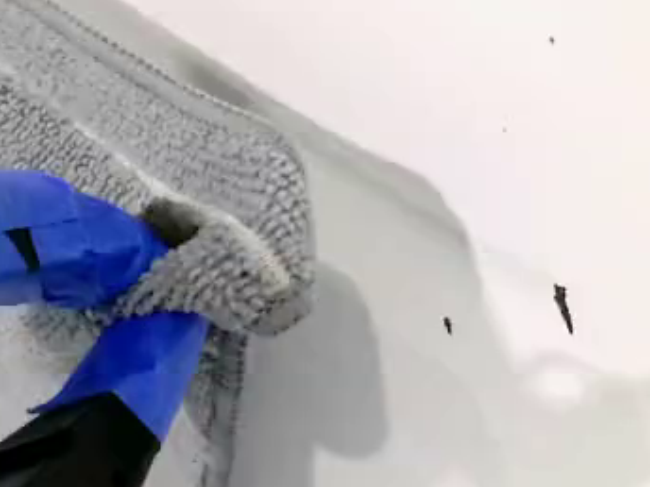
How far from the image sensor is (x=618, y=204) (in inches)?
5.77

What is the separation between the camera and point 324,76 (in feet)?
0.525

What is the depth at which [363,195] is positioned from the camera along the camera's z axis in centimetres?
16.7

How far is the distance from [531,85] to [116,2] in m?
0.085

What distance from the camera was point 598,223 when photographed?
15.0 centimetres

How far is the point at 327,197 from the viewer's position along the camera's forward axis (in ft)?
0.557

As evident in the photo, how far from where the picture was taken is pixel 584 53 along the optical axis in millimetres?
138

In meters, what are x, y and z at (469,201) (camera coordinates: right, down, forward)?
(0.026, -0.008, 0.159)

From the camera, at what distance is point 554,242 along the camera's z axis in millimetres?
155

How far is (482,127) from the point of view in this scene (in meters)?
0.152

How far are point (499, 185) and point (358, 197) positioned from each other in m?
0.028

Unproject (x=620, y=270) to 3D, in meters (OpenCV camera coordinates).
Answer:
(0.050, 0.005, 0.151)

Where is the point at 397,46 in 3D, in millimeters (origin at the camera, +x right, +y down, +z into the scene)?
(13, -35, 152)

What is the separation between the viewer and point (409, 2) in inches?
5.83
